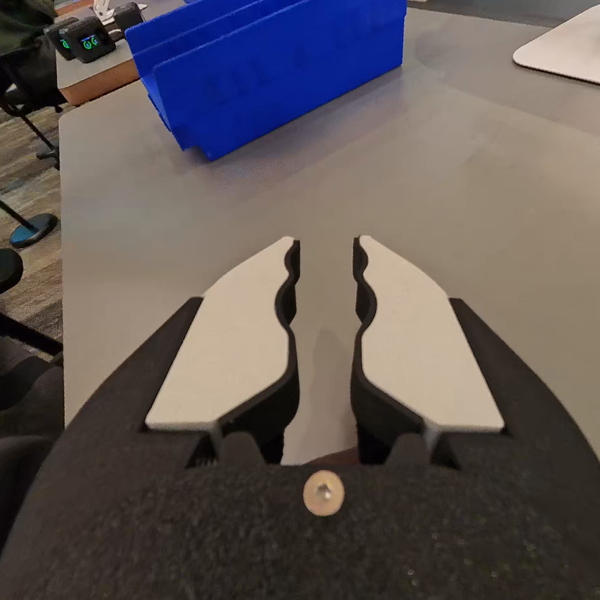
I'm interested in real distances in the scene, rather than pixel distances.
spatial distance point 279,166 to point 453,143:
0.163 m
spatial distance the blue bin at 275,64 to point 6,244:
2.193 m
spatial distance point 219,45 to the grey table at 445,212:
0.244 m
